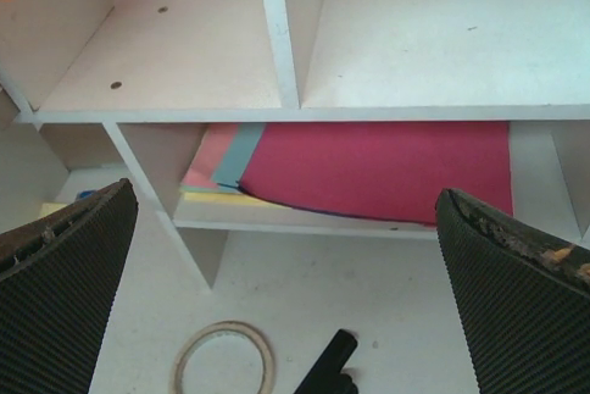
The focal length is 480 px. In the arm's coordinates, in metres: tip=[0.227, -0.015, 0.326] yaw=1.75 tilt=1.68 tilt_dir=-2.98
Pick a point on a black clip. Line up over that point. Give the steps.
Black clip: at (328, 390)
Where the gripper would land: (315, 308)
Offset right in the picture ~ -0.018 m (measured in the arm's xy plane; from this camera angle, the point appears right of the landing spot)
Offset up in the picture ~ 0.046 m (measured in the arm's xy plane; from this camera angle, the point appears below the landing spot)
Picture right, in the arm's axes = (cos(yaw), sin(yaw)) = (cos(1.75), sin(1.75)) = (-0.178, 0.984)
Picture up, in the arm's axes = (-sin(yaw), cos(yaw)) = (-0.984, -0.178)
Move = offset right * picture right + offset up * picture up = -0.018 * (-0.178, 0.984) + 0.046 * (-0.984, -0.178) = (-0.042, -0.026) m
New position = tip + move = (0.227, -0.015) + (-0.042, -0.026) = (0.185, -0.041) m
Length of the move = sqrt((-0.042)**2 + (-0.026)**2) = 0.049 m
Already lined up (within 0.02 m)? 0.049 >= 0.02, so no
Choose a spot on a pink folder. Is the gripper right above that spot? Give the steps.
Pink folder: at (357, 170)
Where the gripper would land: (315, 308)
Offset right in the picture ~ 0.025 m
Offset up in the picture ~ 0.170 m
Picture right, in the arm's axes = (cos(yaw), sin(yaw)) = (cos(1.75), sin(1.75)) = (-0.178, 0.984)
Picture up, in the arm's axes = (-sin(yaw), cos(yaw)) = (-0.984, -0.178)
Move = offset right * picture right + offset up * picture up = 0.025 * (-0.178, 0.984) + 0.170 * (-0.984, -0.178) = (-0.172, -0.006) m
New position = tip + move = (0.227, -0.015) + (-0.172, -0.006) = (0.055, -0.021) m
Length of the move = sqrt((-0.172)**2 + (-0.006)**2) = 0.172 m
Lined up (within 0.02 m)? 0.172 >= 0.02, so no
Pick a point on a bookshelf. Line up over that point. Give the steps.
Bookshelf: at (566, 54)
Where the gripper would land: (315, 308)
Offset right in the picture ~ 0.152 m
Offset up in the picture ~ 0.142 m
Picture right, in the arm's axes = (cos(yaw), sin(yaw)) = (cos(1.75), sin(1.75)) = (-0.178, 0.984)
Picture up, in the arm's axes = (-sin(yaw), cos(yaw)) = (-0.984, -0.178)
Move = offset right * picture right + offset up * picture up = 0.152 * (-0.178, 0.984) + 0.142 * (-0.984, -0.178) = (-0.167, 0.124) m
New position = tip + move = (0.227, -0.015) + (-0.167, 0.124) = (0.060, 0.109) m
Length of the move = sqrt((-0.167)**2 + 0.124**2) = 0.208 m
Already lined up (within 0.02 m)? 0.208 >= 0.02, so no
